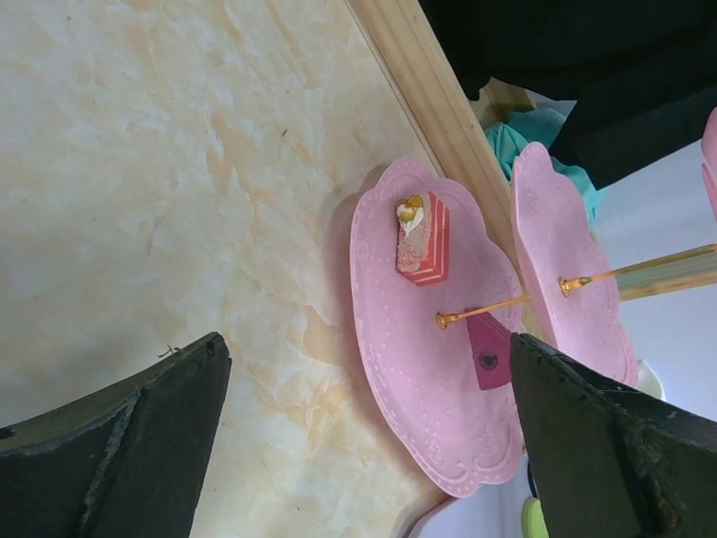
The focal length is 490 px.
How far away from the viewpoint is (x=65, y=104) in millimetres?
205

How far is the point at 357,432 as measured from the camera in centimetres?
29.4

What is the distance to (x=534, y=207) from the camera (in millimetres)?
330

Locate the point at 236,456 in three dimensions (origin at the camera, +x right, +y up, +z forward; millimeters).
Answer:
(-57, -88, 228)

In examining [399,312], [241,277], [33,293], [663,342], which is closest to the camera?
[33,293]

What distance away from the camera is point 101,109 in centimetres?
21.7

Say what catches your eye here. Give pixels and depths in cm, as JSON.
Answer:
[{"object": "red cake slice", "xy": [424, 238], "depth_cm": 34.9}]

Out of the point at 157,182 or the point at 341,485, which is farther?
the point at 341,485

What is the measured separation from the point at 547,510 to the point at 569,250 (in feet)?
0.94

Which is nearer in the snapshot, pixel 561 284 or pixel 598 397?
pixel 598 397

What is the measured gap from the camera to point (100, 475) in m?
0.07

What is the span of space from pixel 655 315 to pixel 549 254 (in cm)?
49.7

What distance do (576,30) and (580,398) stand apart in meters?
0.42

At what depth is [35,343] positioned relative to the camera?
17.6cm

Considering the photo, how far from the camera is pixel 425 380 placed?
0.35 m

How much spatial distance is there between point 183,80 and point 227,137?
36mm

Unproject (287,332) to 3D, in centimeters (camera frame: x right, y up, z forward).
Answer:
(-3.9, -3.5, 27.0)

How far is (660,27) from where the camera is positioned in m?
0.40
